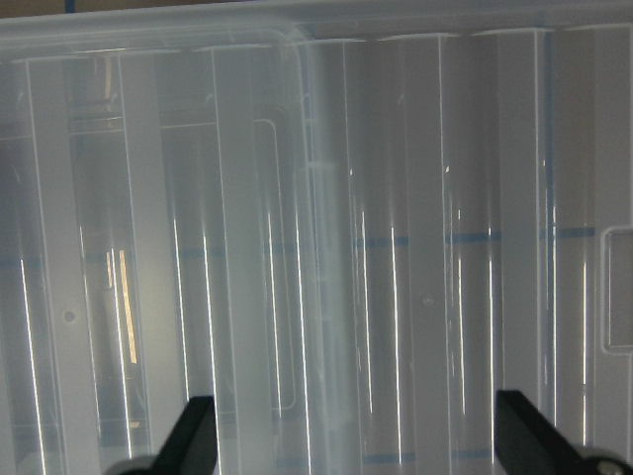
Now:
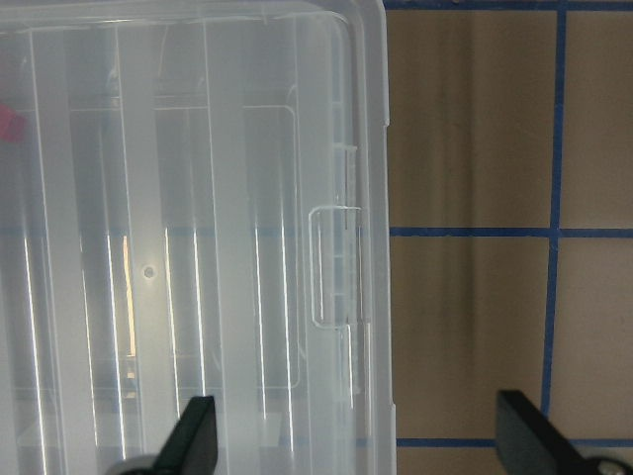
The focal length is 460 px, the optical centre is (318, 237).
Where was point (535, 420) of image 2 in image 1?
on the gripper
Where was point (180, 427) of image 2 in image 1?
on the gripper
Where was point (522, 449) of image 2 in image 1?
on the gripper
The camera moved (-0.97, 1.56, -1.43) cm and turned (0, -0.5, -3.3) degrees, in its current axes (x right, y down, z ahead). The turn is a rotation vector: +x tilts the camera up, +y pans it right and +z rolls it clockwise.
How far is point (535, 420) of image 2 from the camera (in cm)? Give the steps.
Match in image 1: it moves with the camera, so can't triangulate
Estimated depth ≈ 12.4 cm
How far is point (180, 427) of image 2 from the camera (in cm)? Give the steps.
Match in image 1: it moves with the camera, so can't triangulate
Estimated depth ≈ 12.4 cm
